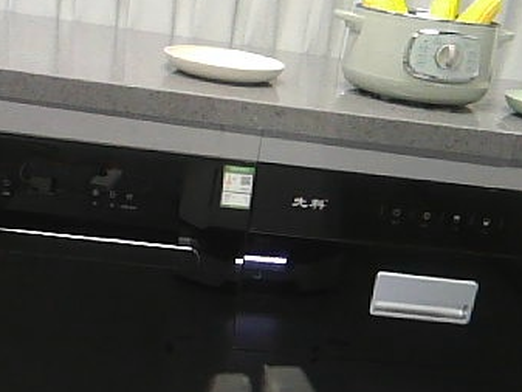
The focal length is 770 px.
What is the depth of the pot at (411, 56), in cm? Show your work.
Real size ≈ 23.2 cm
Edges: (345, 47), (491, 67)
Size in the image = √((491 − 345)² + (67 − 47)²) = 147 px
Distance = focal length × real size ÷ size in the image = 770 × 23.2 ÷ 147 = 121.5 cm
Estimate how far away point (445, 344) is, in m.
1.262
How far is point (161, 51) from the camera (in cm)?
141.7
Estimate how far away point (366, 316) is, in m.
1.234
